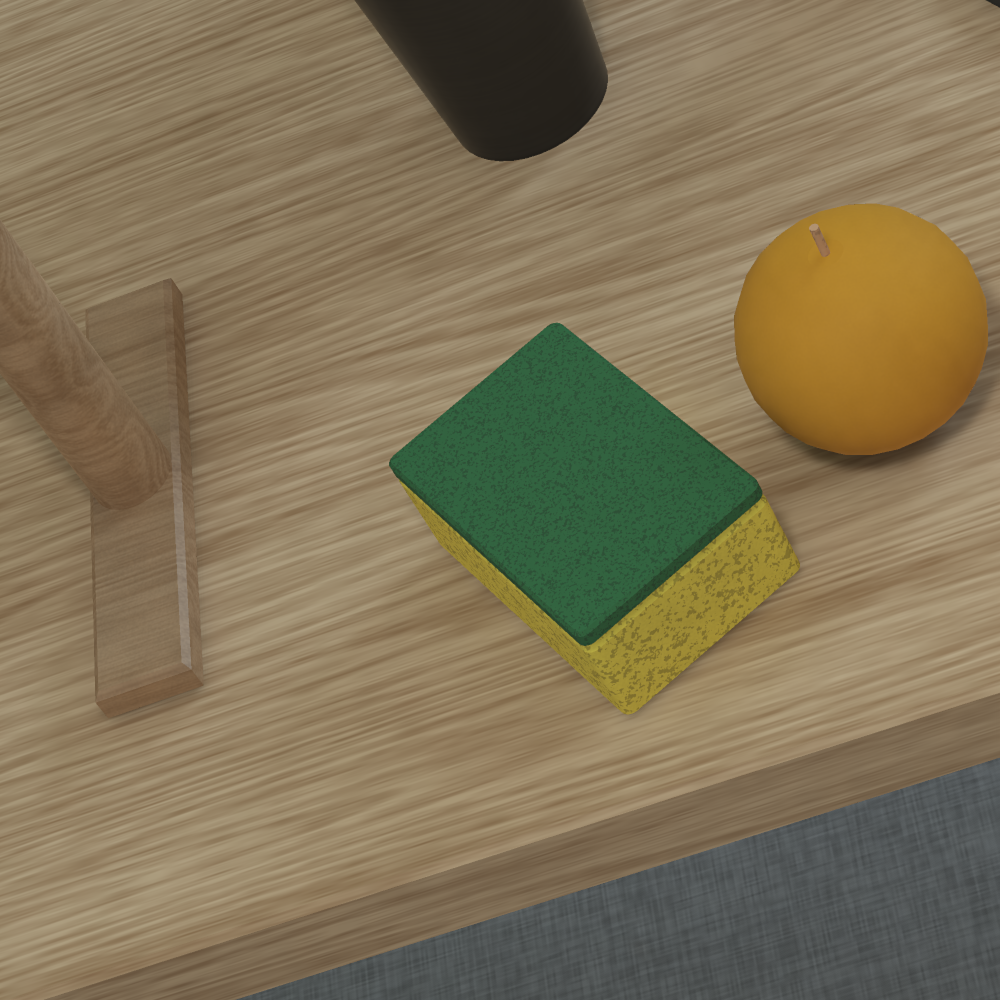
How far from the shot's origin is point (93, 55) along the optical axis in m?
1.131

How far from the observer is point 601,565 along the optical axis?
2.772 ft

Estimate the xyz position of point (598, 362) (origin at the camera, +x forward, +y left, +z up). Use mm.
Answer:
(891, -27, 37)

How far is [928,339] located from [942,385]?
0.014 metres

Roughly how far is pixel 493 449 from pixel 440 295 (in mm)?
115

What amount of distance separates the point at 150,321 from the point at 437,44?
128 mm

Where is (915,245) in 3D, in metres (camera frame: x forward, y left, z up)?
(0.849, -0.108, 0.066)

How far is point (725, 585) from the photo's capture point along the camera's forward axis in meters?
0.854

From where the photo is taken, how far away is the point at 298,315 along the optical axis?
1008 mm

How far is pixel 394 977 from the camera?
5.683ft

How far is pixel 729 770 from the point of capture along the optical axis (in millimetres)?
839

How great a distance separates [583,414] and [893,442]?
0.275 feet

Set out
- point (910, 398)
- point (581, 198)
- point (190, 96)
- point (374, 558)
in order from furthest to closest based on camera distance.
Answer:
1. point (190, 96)
2. point (581, 198)
3. point (374, 558)
4. point (910, 398)

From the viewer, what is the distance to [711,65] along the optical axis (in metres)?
1.006

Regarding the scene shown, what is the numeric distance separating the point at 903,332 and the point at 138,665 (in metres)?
0.240

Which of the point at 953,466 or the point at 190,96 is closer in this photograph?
the point at 953,466

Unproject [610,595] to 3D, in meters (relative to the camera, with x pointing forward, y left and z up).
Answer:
(0.837, -0.028, -0.024)

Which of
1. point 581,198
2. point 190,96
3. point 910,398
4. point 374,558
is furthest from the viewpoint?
point 190,96

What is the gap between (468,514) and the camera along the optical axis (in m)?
0.874

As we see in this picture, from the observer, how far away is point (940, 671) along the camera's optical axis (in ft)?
2.730

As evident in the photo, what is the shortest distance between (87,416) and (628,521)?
177 mm

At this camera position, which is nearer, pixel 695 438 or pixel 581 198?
pixel 695 438
